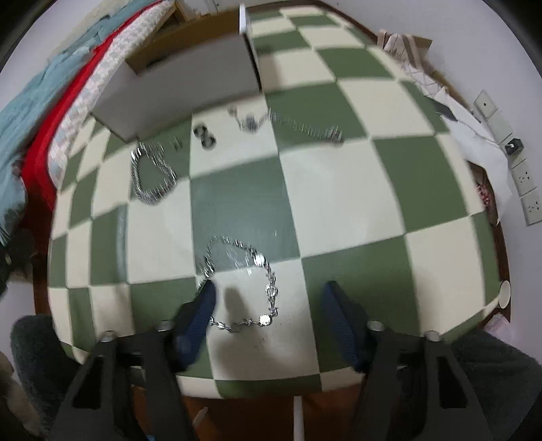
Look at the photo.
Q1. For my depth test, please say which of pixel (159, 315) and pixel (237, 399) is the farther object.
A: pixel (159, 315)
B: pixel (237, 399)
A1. A

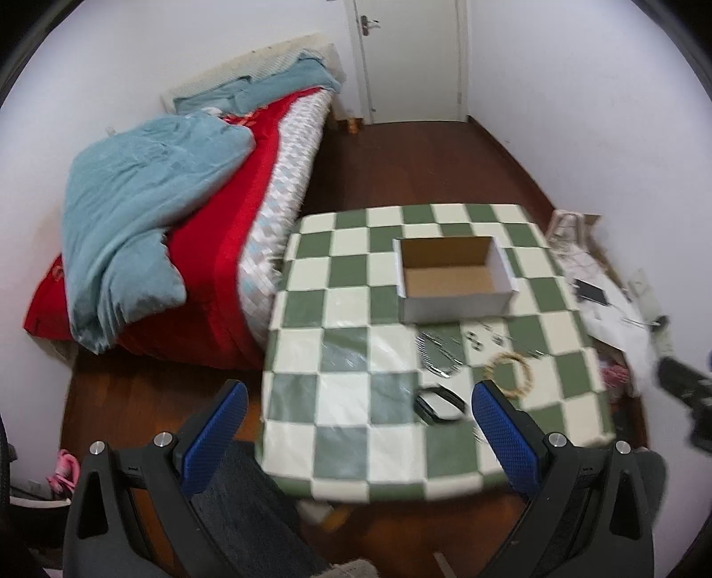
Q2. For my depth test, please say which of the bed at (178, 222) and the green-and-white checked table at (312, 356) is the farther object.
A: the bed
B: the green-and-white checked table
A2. A

